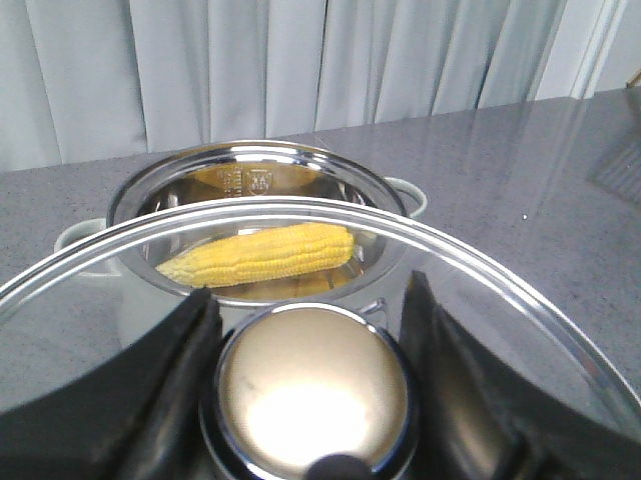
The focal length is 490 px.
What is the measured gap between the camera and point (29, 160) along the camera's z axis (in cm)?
66.7

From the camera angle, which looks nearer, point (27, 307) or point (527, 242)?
point (27, 307)

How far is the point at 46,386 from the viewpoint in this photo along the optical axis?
1.239ft

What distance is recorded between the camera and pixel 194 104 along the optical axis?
0.73 m

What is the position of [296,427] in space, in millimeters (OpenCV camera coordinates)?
(-4, 38, 89)

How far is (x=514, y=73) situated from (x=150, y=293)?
3.057ft

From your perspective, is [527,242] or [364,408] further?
[527,242]

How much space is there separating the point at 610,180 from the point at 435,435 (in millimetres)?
836

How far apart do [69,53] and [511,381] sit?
2.210ft

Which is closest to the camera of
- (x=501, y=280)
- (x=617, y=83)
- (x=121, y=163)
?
(x=501, y=280)

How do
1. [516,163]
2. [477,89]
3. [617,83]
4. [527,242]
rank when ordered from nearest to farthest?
1. [527,242]
2. [516,163]
3. [477,89]
4. [617,83]

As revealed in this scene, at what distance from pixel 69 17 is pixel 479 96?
76.0 centimetres

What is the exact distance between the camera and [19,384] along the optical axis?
37.8 centimetres

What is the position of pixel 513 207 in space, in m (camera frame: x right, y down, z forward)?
(0.271, -0.015, 0.698)

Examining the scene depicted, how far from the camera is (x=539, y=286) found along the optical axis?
55.2 cm

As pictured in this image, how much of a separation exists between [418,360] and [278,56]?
0.71 m

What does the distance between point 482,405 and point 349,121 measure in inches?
33.09

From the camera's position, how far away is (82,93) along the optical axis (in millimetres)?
647

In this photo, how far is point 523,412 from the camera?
0.07 metres

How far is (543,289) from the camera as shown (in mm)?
549

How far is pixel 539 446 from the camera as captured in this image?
0.07 m

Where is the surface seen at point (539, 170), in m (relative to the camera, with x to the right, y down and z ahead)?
(0.355, -0.077, 0.805)

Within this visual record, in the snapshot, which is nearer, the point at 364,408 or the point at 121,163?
the point at 364,408
